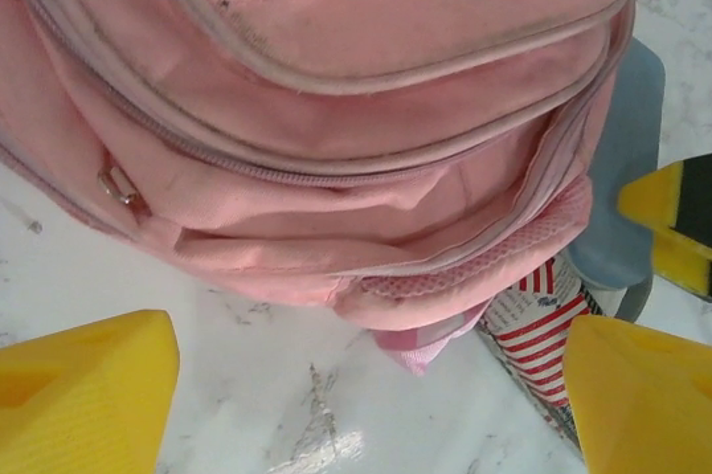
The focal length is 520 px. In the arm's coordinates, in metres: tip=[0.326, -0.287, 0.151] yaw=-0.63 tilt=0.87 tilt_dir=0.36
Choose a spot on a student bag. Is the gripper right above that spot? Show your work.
Student bag: at (342, 62)
Where the gripper would land: (186, 301)
Offset right in the picture ≈ 0.017 m
Offset up in the picture ≈ 0.073 m
Picture right, in the arm's axes = (cos(yaw), sin(yaw)) = (cos(-0.63), sin(-0.63)) = (0.808, -0.589)
Picture up, in the arm's axes = (-sin(yaw), cos(yaw)) = (0.589, 0.808)
Move = offset right × picture right + offset up × picture up = 0.017 × (0.808, -0.589) + 0.073 × (0.589, 0.808) = (0.057, 0.049) m
Target = tip + move = (0.326, -0.287) + (0.057, 0.049) = (0.383, -0.238) m
Distance to move = √(0.057² + 0.049²) = 0.075 m
Lined up (within 0.02 m)? 0.075 ≥ 0.02, so no
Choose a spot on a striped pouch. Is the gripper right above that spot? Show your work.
Striped pouch: at (548, 319)
Where the gripper would land: (186, 301)
Offset right in the picture ≈ 0.177 m
Offset up in the picture ≈ -0.011 m
Picture right, in the arm's axes = (cos(yaw), sin(yaw)) = (cos(-0.63), sin(-0.63)) = (0.808, -0.589)
Picture up, in the arm's axes = (-sin(yaw), cos(yaw)) = (0.589, 0.808)
Move = offset right × picture right + offset up × picture up = 0.177 × (0.808, -0.589) + (-0.011) × (0.589, 0.808) = (0.137, -0.113) m
Target = tip + move = (0.326, -0.287) + (0.137, -0.113) = (0.463, -0.400) m
Distance to move = √(0.137² + (-0.113)²) = 0.178 m
Lined up (within 0.02 m)? 0.178 ≥ 0.02, so no
